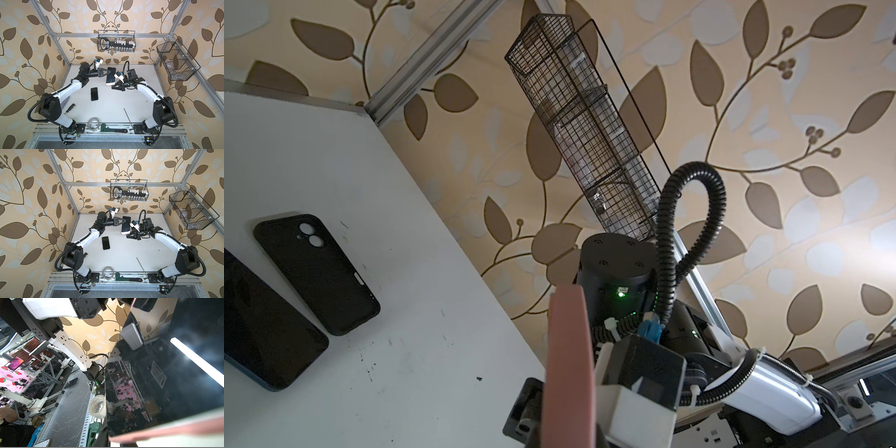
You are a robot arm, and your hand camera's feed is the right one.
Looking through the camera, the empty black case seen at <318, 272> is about fifteen inches away.
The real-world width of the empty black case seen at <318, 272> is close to three inches.
